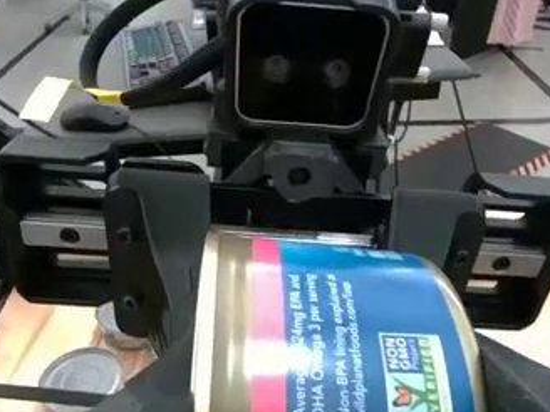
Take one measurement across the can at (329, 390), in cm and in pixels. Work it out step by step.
Actual span ≈ 4.4 cm
Edges: (191, 388), (481, 394)
Span in pixels = √((481 - 191)² + (394 - 388)²) = 290 px
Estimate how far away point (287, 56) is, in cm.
16.0
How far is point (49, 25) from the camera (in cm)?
408.2
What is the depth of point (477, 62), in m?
3.765
